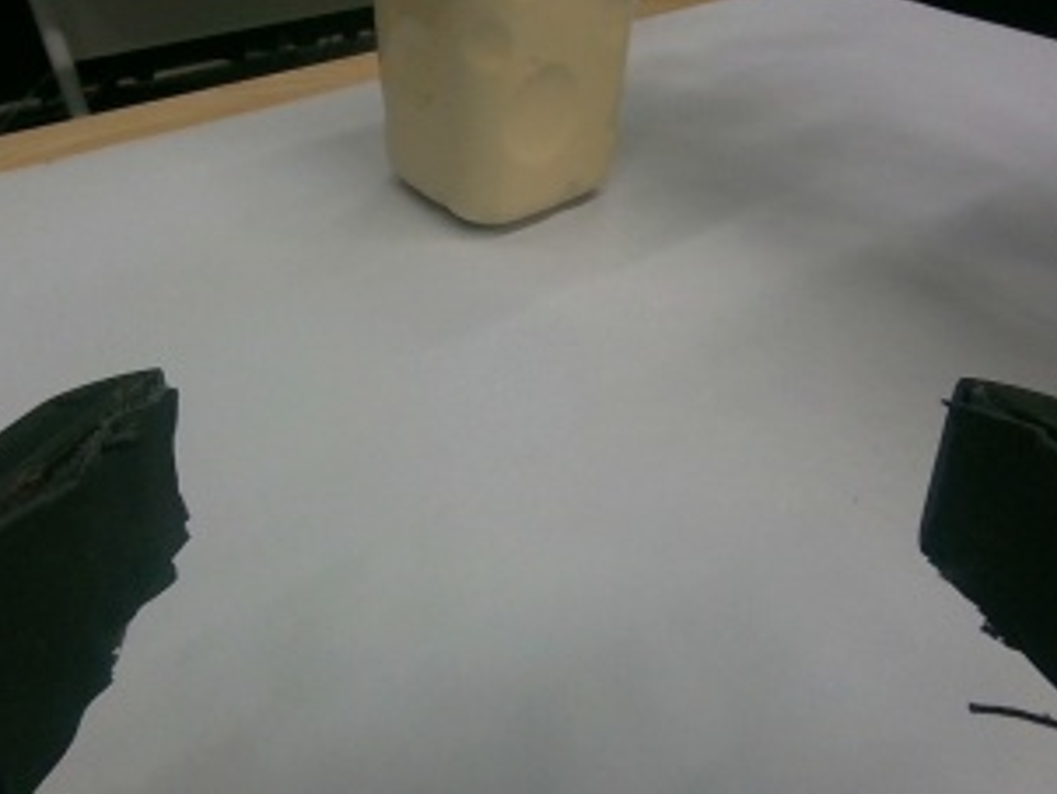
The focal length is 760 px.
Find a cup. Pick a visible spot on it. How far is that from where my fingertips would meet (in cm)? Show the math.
Where the fingertips would meet: at (544, 425), depth ≈ 11.4 cm
Cup: at (502, 78), depth ≈ 27.5 cm
Ahead = object depth − fingertip depth = 27.5 − 11.4 = 16.1 cm
Right of the fingertips ≈ -0.2 cm
Down from the fingertips ≈ -11.5 cm
Distance = √(ahead² + right² + down²) = √(16.1² + (-0.2)² + (-11.5)²) = 19.8 cm
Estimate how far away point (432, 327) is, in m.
0.275
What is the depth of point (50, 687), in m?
0.064
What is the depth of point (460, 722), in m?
0.169
